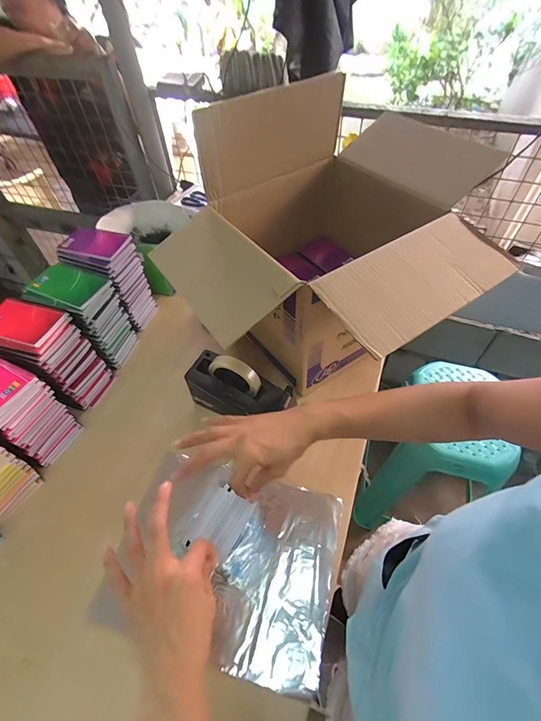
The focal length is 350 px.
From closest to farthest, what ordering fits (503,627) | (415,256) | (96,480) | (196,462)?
(503,627)
(196,462)
(415,256)
(96,480)

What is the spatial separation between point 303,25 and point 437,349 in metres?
1.36

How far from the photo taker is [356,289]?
0.50 meters

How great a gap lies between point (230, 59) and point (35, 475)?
117.8cm

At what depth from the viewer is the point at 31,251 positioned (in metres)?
2.19

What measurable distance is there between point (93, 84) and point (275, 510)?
4.973 feet

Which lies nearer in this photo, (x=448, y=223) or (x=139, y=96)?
(x=448, y=223)

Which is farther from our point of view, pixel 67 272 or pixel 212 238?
pixel 67 272

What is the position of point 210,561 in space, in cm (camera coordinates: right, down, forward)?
(-6.7, 22.3, 38.3)

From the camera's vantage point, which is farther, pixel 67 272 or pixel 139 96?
pixel 139 96

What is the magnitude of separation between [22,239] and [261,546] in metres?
2.39

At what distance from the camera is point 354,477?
25.50 inches

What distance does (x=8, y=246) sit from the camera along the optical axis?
7.346 feet

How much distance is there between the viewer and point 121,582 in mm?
339

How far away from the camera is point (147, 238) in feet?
3.38

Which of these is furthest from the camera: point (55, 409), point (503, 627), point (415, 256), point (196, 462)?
point (55, 409)

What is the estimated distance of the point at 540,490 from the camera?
22.6 centimetres

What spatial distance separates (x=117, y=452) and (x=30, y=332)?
0.32 meters

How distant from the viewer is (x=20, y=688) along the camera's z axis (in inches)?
18.78

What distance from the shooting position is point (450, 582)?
22.0cm

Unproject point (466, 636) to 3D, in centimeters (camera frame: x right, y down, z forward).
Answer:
(11.2, 15.8, 19.7)

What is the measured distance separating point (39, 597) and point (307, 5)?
1815 millimetres

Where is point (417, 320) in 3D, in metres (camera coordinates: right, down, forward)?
(0.204, -0.055, 0.480)
